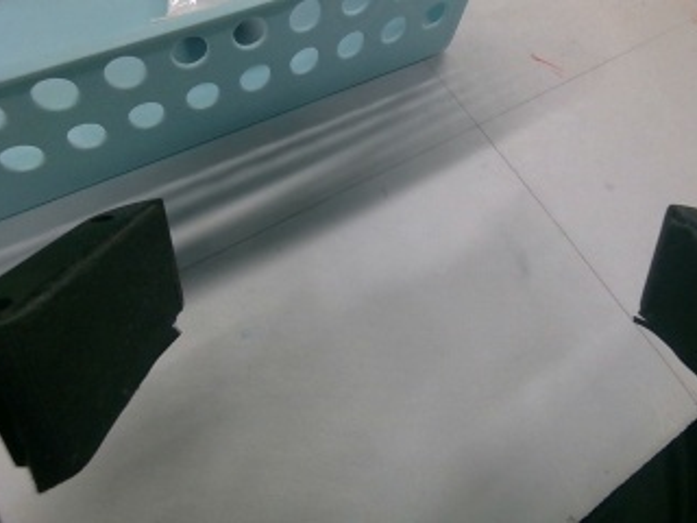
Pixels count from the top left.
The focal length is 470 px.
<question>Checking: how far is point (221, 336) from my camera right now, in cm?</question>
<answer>12</answer>
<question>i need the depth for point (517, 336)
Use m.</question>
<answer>0.13</answer>
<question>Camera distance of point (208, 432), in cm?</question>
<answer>11</answer>
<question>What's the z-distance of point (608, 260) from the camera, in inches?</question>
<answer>5</answer>
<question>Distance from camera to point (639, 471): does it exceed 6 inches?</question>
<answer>No</answer>
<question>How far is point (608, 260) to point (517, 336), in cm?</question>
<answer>4</answer>
